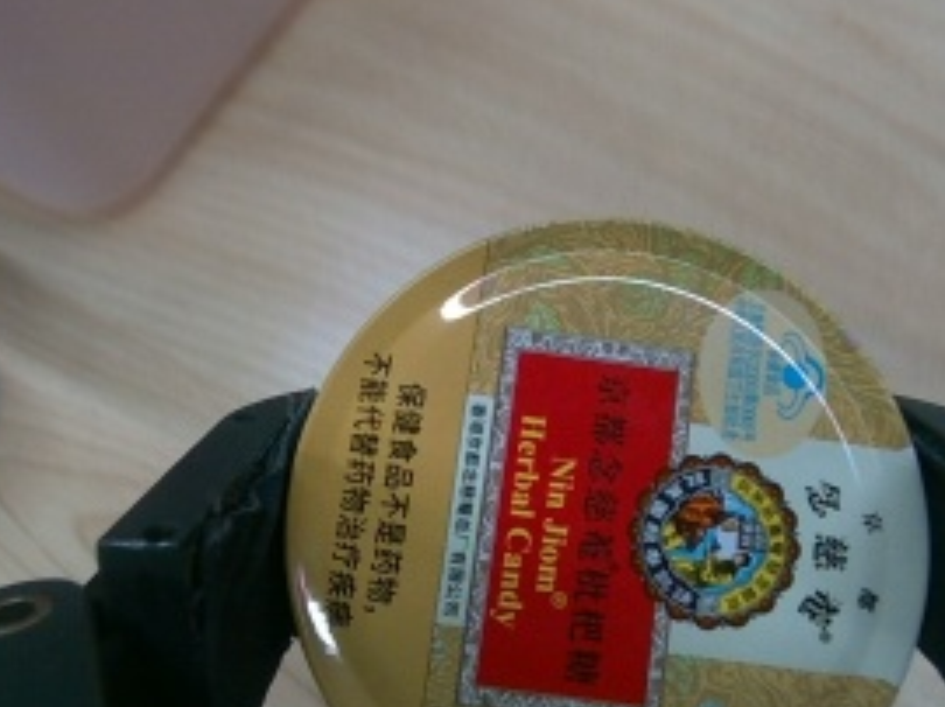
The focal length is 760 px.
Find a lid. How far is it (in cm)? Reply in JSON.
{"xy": [610, 516], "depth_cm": 7.6}
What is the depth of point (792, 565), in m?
0.075
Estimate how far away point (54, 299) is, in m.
0.196
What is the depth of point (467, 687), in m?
0.074
